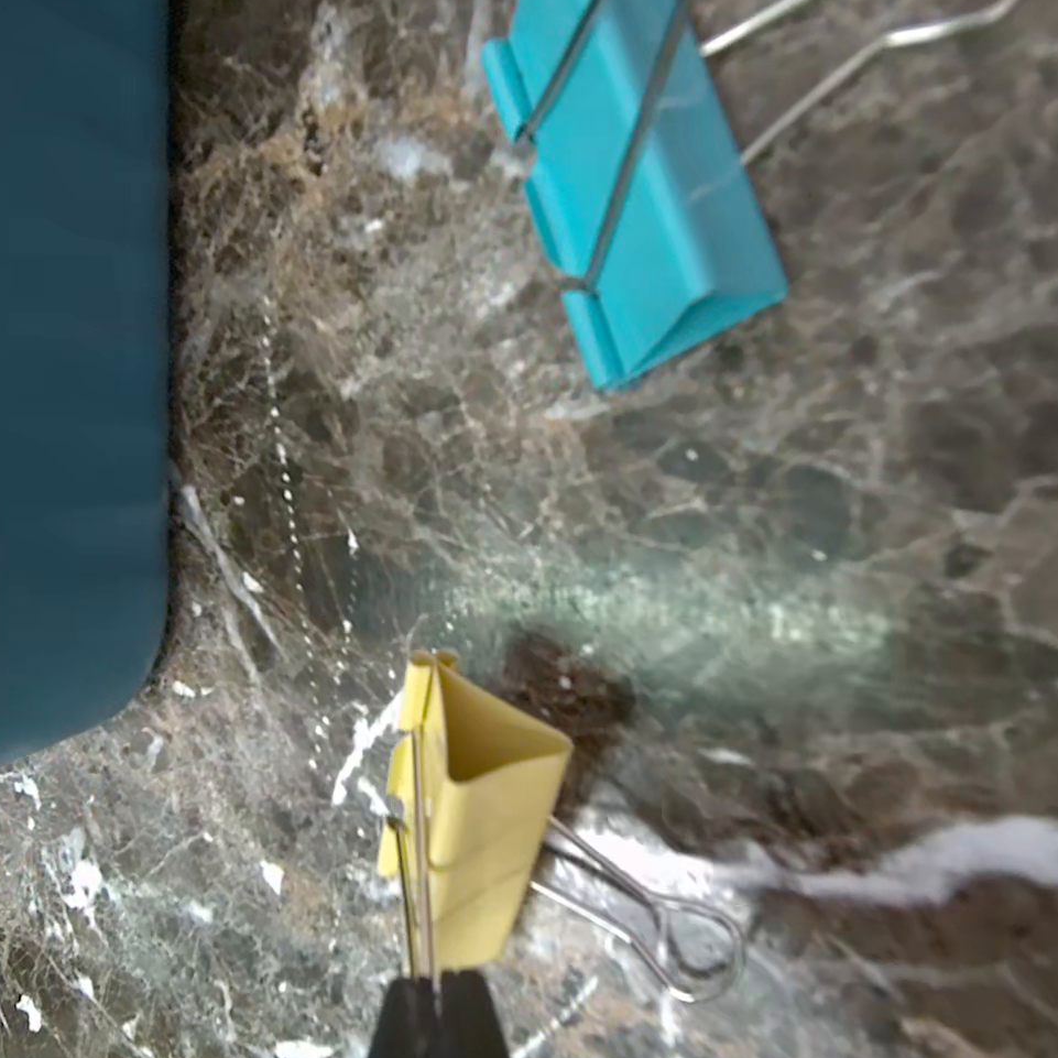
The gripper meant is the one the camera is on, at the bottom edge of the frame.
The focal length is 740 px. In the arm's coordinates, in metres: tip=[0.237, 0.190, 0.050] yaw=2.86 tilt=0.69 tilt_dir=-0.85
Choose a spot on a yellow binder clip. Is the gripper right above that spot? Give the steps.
Yellow binder clip: at (479, 807)
Going straight down, the gripper lands at: (565, 888)
Offset right in the picture ~ -0.004 m
Offset up in the picture ~ 0.021 m
Picture right, in the arm's axes = (cos(yaw), sin(yaw)) = (cos(2.86), sin(2.86)) = (-0.961, 0.278)
Picture up, in the arm's axes = (-sin(yaw), cos(yaw)) = (-0.278, -0.961)
Move = offset right * picture right + offset up * picture up = -0.004 * (-0.961, 0.278) + 0.021 * (-0.278, -0.961) = (-0.002, -0.021) m
Target = tip + move = (0.237, 0.190) + (-0.002, -0.021) = (0.235, 0.169) m
Length of the move = sqrt((-0.002)**2 + (-0.021)**2) = 0.021 m
Lined up (within 0.02 m)? 0.021 >= 0.02, so no
